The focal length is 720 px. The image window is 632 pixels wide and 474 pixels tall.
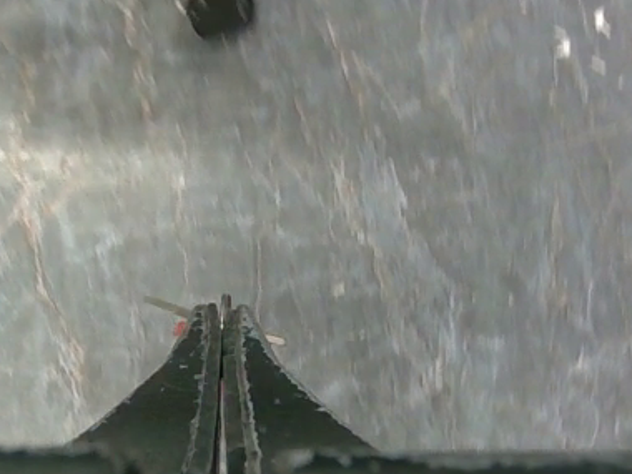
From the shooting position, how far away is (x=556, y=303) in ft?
1.04

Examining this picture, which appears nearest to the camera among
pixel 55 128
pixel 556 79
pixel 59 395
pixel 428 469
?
pixel 428 469

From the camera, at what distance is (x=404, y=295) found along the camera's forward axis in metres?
0.30

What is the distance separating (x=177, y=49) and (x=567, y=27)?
0.18m

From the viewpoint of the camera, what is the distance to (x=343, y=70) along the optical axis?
31.7 cm

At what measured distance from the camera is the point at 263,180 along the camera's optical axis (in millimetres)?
298

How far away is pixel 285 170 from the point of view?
0.30 meters

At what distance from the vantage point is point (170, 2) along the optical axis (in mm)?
304

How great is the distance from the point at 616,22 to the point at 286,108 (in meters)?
0.17

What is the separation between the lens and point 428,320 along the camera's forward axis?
302 millimetres

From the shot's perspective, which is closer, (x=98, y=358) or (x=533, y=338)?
(x=98, y=358)

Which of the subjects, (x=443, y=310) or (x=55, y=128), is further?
(x=443, y=310)

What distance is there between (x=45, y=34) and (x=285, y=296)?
148mm

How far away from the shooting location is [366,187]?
0.31m

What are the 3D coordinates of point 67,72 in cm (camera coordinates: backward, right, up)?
(-28.8, -10.3, 6.8)

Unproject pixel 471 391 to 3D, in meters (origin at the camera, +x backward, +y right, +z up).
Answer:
(-0.301, 0.062, -0.063)

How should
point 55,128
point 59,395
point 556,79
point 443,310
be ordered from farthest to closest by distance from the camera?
point 556,79, point 443,310, point 55,128, point 59,395

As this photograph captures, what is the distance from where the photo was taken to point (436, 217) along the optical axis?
0.31 m

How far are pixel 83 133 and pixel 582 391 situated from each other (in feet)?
0.76

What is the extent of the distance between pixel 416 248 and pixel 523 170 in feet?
0.20

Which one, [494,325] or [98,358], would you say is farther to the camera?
[494,325]

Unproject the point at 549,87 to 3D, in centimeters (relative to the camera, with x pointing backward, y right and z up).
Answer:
(-33.9, 10.4, 6.8)

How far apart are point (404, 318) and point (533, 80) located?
12.7cm
